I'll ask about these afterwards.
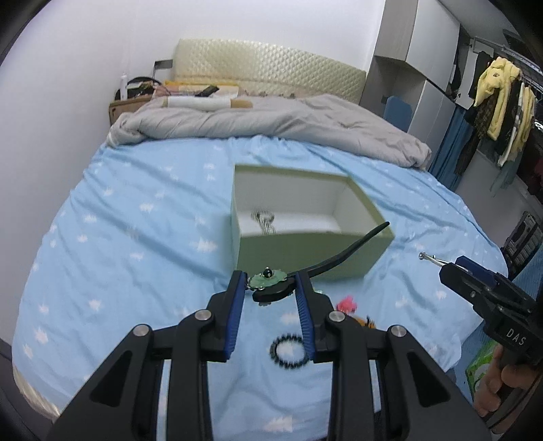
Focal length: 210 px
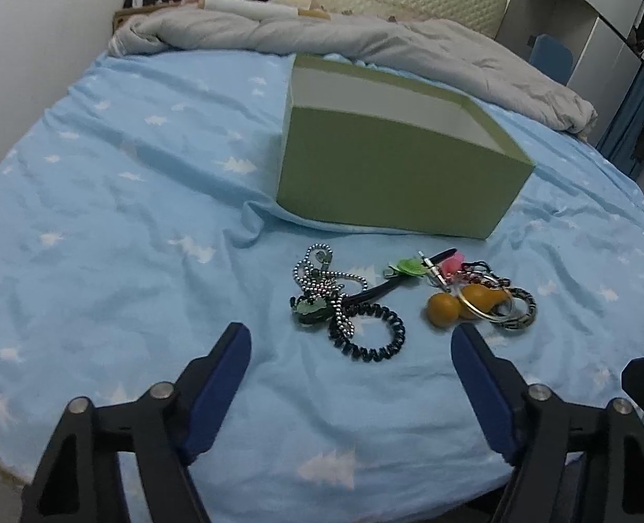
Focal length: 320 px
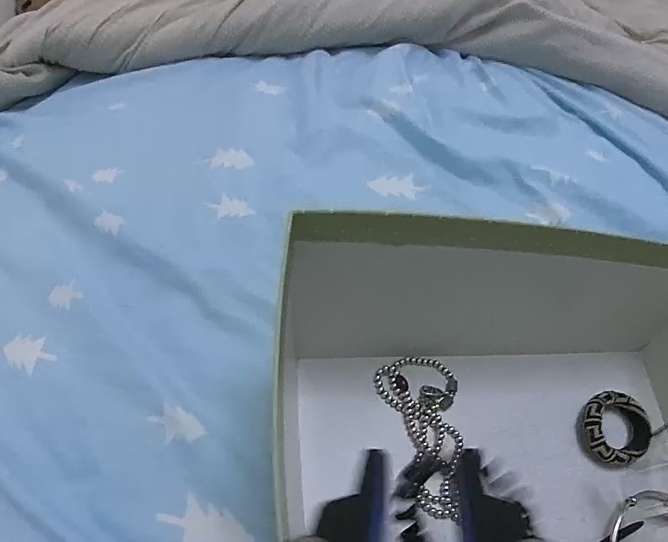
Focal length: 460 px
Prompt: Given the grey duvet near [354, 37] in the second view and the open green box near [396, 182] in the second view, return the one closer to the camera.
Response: The closer one is the open green box.

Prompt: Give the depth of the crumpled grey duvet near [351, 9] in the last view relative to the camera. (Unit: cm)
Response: 48.4 cm or so.

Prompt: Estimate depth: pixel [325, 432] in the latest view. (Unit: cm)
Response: That's 22.1 cm.

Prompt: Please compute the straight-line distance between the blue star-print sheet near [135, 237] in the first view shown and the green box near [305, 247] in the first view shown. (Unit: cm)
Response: I'd say 29.5 cm.

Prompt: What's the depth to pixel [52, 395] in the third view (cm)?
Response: Roughly 22.5 cm.

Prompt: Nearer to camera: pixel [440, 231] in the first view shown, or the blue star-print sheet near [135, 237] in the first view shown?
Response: The blue star-print sheet near [135, 237] in the first view shown sits closer.

